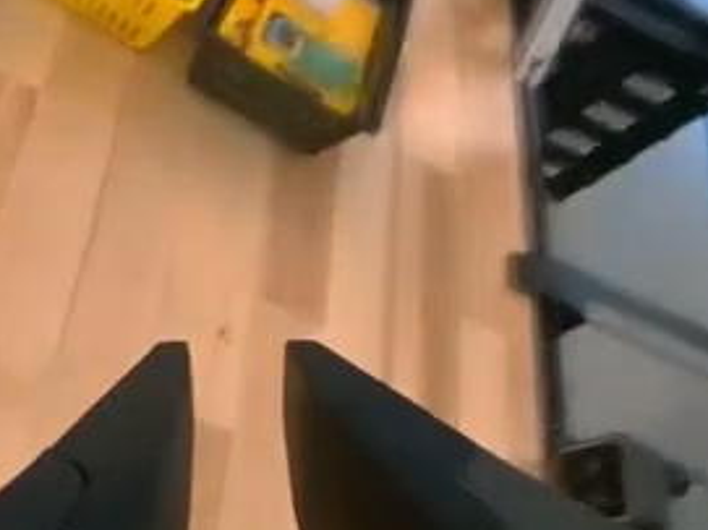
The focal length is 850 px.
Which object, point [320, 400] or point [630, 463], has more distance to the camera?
point [630, 463]
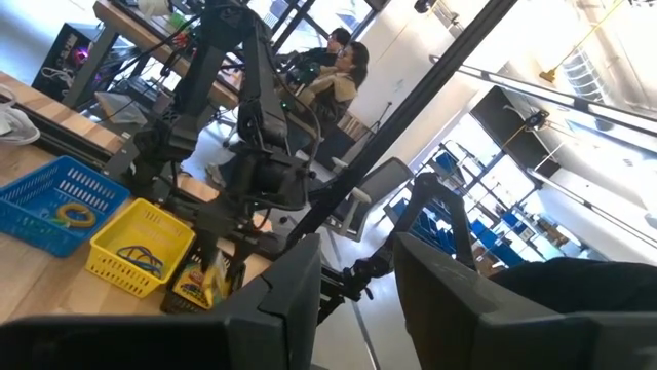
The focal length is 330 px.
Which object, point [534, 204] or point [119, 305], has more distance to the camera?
point [534, 204]
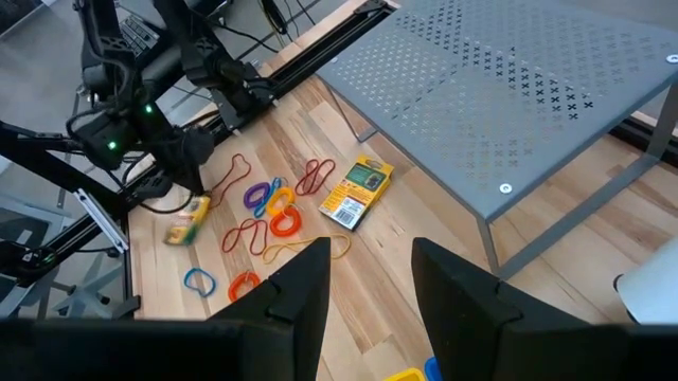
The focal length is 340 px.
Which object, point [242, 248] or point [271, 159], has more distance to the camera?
point [271, 159]
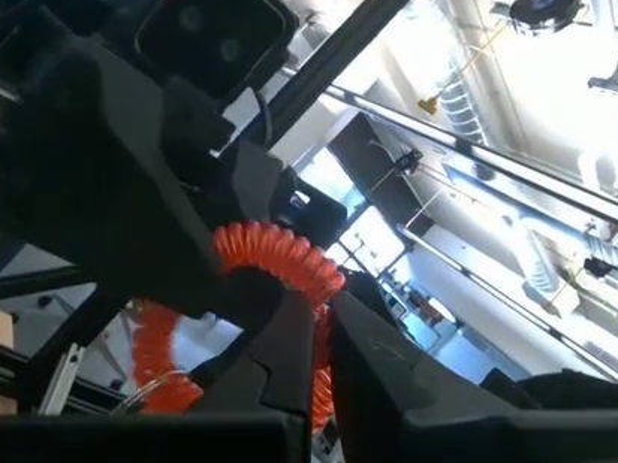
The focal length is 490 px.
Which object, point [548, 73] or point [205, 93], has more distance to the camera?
point [548, 73]
